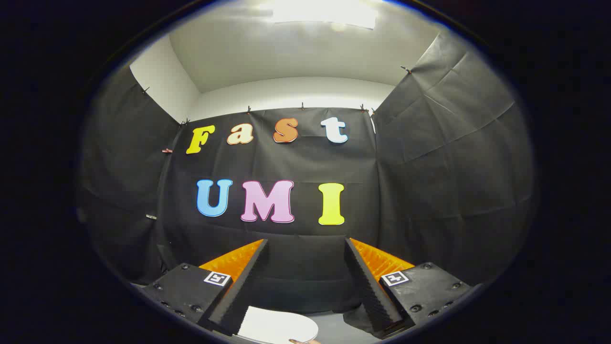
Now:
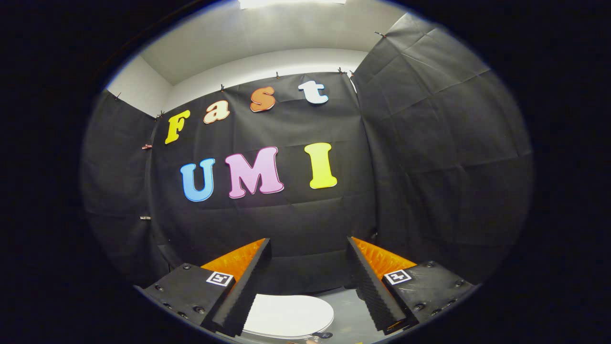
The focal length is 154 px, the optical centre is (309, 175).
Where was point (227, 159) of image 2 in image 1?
[244, 184]
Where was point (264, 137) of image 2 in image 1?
[282, 169]
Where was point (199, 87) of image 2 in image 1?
[227, 103]
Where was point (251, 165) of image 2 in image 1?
[266, 194]
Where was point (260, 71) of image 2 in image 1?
[287, 98]
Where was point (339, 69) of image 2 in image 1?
[361, 106]
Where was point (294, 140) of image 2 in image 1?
[310, 176]
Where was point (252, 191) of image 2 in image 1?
[263, 218]
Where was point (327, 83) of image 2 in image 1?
[348, 121]
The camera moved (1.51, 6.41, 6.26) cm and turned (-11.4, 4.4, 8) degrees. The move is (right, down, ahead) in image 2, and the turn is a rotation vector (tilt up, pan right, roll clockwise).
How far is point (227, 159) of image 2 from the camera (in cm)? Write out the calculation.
In image 1: (244, 184)
Lens distortion: too large to triangulate
Estimated depth ~ 92.5 cm
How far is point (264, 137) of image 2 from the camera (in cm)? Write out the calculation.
In image 1: (282, 169)
Lens distortion: too large to triangulate
Estimated depth ~ 95.5 cm
